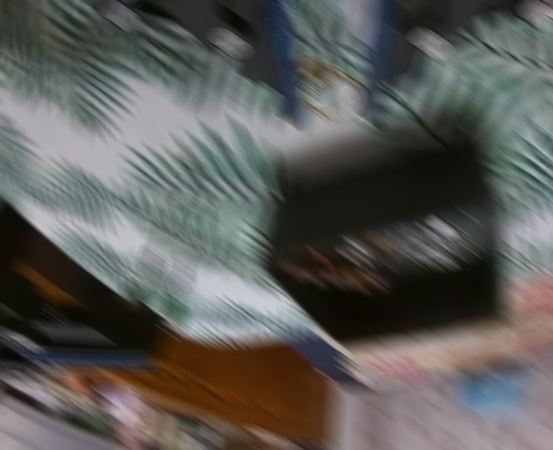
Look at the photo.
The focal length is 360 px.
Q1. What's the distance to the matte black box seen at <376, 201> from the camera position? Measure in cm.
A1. 18.0 centimeters.

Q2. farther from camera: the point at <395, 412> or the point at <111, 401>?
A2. The point at <395, 412>.

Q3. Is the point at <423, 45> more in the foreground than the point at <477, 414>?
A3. Yes.

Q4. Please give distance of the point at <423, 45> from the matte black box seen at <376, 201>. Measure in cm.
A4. 11.4 centimeters.

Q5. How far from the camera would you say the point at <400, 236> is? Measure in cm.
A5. 21.7 centimeters.

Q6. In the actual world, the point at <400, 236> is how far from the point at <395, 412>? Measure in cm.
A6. 201.3 centimeters.

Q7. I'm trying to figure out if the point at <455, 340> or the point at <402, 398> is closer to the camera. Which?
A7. The point at <455, 340>.

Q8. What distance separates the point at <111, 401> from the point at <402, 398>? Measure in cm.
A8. 153.9 centimeters.

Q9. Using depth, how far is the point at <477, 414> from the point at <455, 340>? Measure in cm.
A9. 96.9 centimeters.

